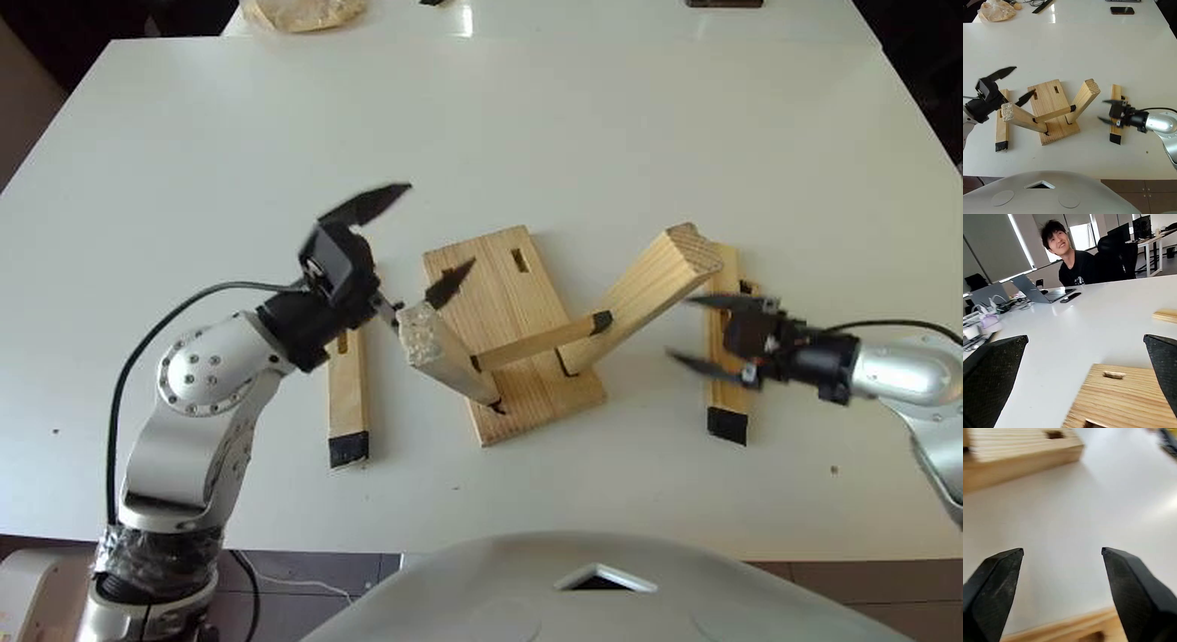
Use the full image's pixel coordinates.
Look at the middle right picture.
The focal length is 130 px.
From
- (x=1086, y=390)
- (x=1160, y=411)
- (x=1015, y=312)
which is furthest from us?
(x=1015, y=312)

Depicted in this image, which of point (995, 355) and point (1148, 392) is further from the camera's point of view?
point (1148, 392)

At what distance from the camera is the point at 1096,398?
19.9cm

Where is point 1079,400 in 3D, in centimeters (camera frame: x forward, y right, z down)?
(20.8, 1.5, 12.7)

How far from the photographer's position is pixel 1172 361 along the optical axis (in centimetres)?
6.1

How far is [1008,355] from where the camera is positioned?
0.077 m

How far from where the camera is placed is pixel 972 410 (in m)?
0.051

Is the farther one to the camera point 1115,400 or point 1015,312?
point 1015,312

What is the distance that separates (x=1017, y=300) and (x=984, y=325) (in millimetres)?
469

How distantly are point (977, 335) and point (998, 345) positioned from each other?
2.761ft

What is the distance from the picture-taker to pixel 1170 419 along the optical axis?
142 millimetres

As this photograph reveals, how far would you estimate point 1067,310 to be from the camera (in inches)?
26.27

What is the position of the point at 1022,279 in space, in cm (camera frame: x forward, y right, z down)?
(88.0, -28.7, -25.2)

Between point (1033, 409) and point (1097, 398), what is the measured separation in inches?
5.33

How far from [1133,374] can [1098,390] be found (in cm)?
6.3

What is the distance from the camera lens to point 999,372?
0.225 feet

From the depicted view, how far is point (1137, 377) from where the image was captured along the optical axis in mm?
205
